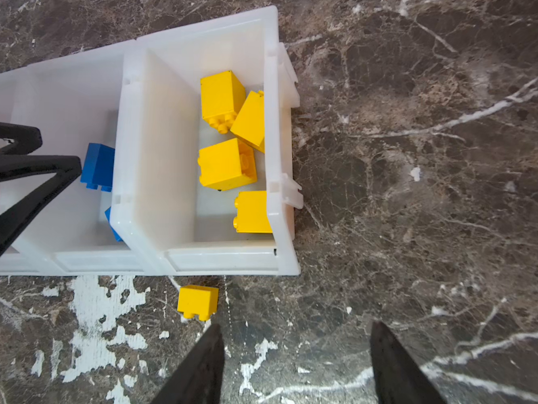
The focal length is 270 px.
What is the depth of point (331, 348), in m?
0.222
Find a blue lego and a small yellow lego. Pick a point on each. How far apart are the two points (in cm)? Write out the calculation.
Blue lego: pixel (99, 158), depth ≈ 27.2 cm
Small yellow lego: pixel (196, 296), depth ≈ 24.1 cm
Difference across the image ≈ 15.9 cm
Depth difference = 27.2 - 24.1 = 3.1 cm
Total distance = √(difference across the image² + depth difference²) = √(15.9² + 3.1²) = 16.2 cm
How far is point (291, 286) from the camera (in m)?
0.238
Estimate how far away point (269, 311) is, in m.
0.239
